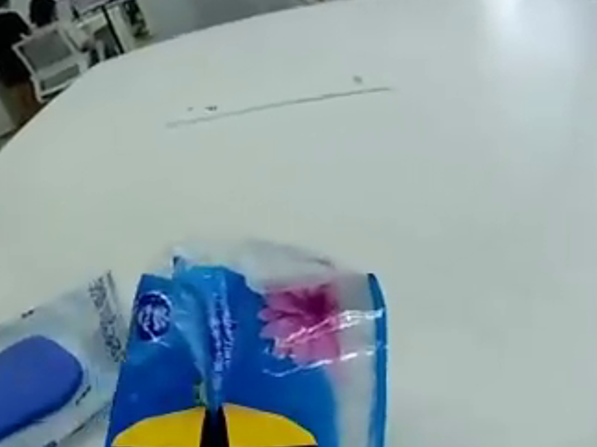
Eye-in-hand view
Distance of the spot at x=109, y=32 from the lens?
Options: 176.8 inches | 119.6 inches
119.6 inches
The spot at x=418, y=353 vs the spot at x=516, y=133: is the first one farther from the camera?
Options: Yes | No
No
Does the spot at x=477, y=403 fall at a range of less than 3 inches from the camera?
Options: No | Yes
No
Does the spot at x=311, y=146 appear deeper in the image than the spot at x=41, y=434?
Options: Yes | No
Yes
